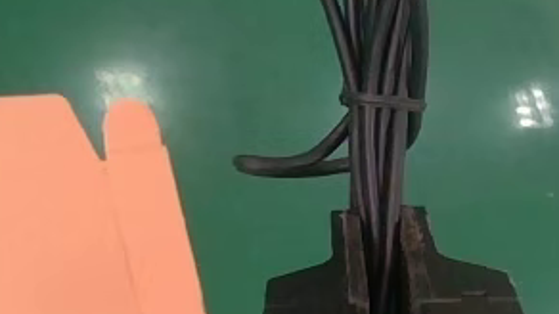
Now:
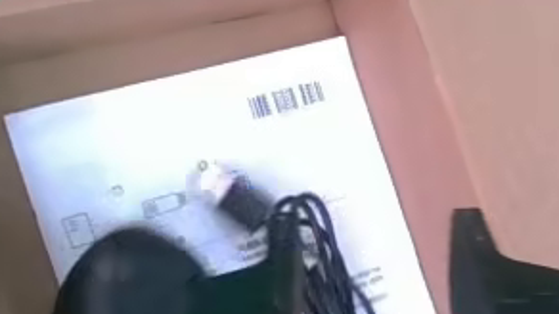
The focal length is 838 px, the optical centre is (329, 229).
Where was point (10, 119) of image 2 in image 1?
out of view
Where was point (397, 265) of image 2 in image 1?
out of view
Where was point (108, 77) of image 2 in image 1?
out of view
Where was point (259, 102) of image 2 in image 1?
out of view
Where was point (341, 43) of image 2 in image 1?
out of view
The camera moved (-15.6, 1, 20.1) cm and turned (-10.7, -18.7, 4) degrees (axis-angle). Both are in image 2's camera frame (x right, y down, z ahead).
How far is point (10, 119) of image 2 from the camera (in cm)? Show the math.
Match in image 1: out of view, so can't triangulate
Depth ≈ 30.1 cm
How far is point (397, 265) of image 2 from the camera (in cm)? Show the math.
Match in image 1: out of view, so can't triangulate
Depth ≈ 35.9 cm
